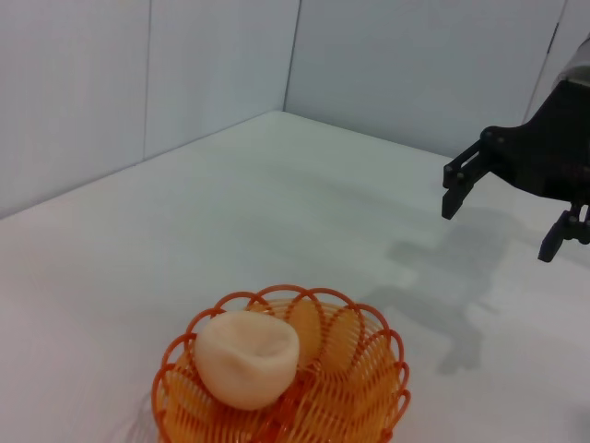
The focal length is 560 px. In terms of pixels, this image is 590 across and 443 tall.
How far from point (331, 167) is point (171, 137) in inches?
8.65

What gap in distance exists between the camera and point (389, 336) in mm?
352

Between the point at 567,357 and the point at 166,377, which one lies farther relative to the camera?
the point at 567,357

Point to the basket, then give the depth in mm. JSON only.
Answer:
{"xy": [369, 389], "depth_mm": 342}

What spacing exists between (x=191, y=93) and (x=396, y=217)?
30.7cm

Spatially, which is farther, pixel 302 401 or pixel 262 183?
pixel 262 183

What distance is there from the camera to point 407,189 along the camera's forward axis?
0.75 metres

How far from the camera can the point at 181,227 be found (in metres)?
0.55

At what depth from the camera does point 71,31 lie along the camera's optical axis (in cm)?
51.5

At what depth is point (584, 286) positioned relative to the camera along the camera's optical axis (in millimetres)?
585

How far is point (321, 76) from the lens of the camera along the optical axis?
0.98 meters

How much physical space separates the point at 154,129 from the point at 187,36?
0.12 meters

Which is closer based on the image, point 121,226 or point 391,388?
point 391,388

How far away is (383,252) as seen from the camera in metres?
0.57

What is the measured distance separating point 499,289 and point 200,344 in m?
0.34

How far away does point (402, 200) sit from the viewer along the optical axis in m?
0.71

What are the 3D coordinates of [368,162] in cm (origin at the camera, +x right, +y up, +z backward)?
(11.6, 8.9, -82.1)

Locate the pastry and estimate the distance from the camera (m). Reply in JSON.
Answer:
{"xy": [247, 356], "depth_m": 0.315}

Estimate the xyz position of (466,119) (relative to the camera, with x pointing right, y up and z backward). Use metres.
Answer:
(0.284, 0.167, -0.903)
